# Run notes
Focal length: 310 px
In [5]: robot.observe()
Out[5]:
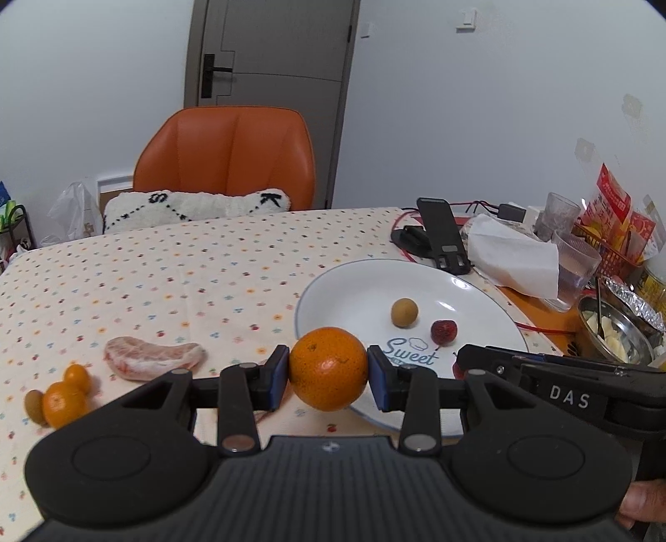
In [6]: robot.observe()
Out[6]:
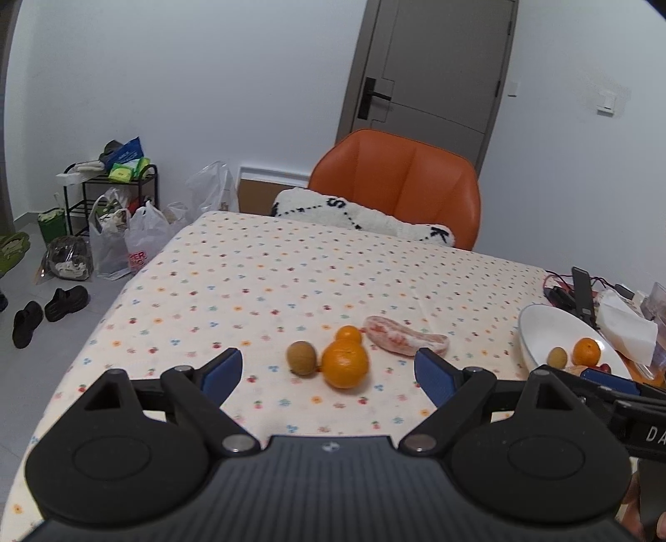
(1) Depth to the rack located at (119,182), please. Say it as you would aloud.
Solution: One hundred thirty-six centimetres
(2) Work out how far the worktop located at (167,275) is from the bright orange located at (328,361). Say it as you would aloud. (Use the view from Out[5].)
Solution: Twenty-seven centimetres
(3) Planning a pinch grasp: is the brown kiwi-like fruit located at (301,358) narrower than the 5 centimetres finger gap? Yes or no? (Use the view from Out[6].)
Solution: Yes
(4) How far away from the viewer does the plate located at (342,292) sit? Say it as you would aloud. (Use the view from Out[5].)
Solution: Twenty-nine centimetres
